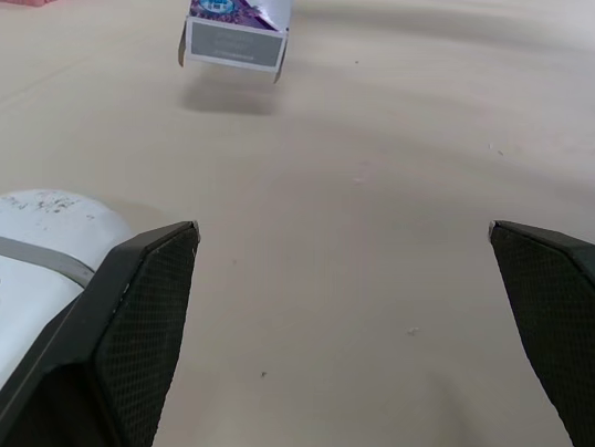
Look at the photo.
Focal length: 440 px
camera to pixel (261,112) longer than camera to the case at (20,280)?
Yes.
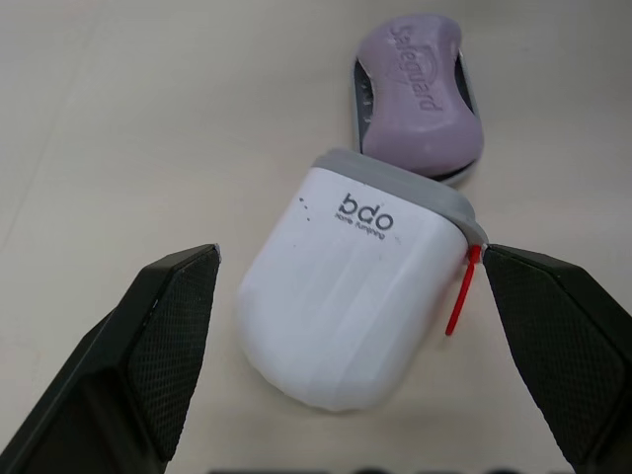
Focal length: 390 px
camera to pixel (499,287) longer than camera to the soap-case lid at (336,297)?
No.
